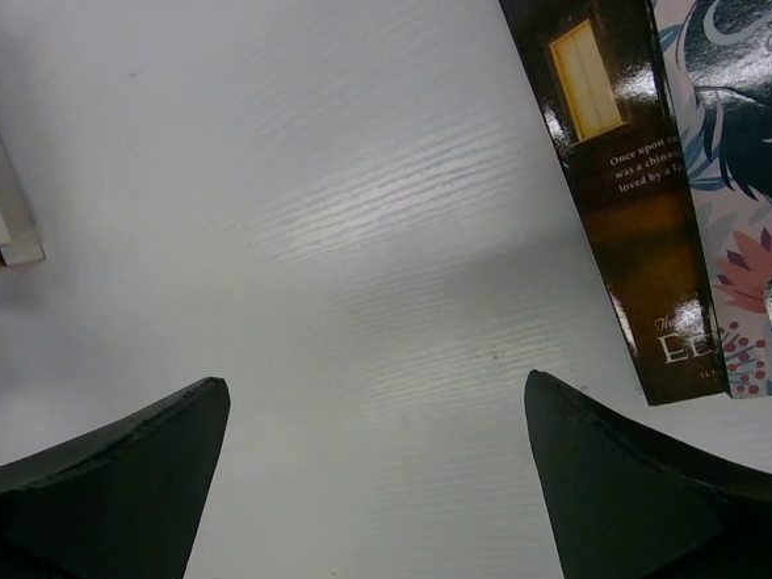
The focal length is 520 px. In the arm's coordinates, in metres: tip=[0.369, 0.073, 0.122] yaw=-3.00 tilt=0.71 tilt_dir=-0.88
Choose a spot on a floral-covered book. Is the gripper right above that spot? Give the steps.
Floral-covered book: at (746, 172)
Spot straight below the gripper: (469, 305)
Offset right in the picture: about 0.092 m
Offset up in the picture: about 0.058 m
Picture right, in the arm's axes = (cos(yaw), sin(yaw)) = (cos(-3.00), sin(-3.00)) = (-0.990, -0.141)
Picture up, in the arm's axes = (-sin(yaw), cos(yaw)) = (0.141, -0.990)
Move = offset right * picture right + offset up * picture up = 0.092 * (-0.990, -0.141) + 0.058 * (0.141, -0.990) = (-0.083, -0.070) m
New position = tip + move = (0.369, 0.073) + (-0.083, -0.070) = (0.286, 0.003) m
Length of the move = sqrt((-0.083)^2 + (-0.070)^2) = 0.109 m
Lined up (within 0.02 m)? 0.109 >= 0.02, so no
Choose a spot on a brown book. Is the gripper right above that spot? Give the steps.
Brown book: at (621, 197)
Spot straight below the gripper: (469, 305)
Offset right in the picture: about 0.059 m
Offset up in the picture: about 0.049 m
Picture right, in the arm's axes = (cos(yaw), sin(yaw)) = (cos(-3.00), sin(-3.00)) = (-0.990, -0.141)
Picture up, in the arm's axes = (-sin(yaw), cos(yaw)) = (0.141, -0.990)
Move = offset right * picture right + offset up * picture up = 0.059 * (-0.990, -0.141) + 0.049 * (0.141, -0.990) = (-0.052, -0.057) m
New position = tip + move = (0.369, 0.073) + (-0.052, -0.057) = (0.317, 0.016) m
Length of the move = sqrt((-0.052)^2 + (-0.057)^2) = 0.077 m
Lined up (within 0.02 m)? 0.077 >= 0.02, so no
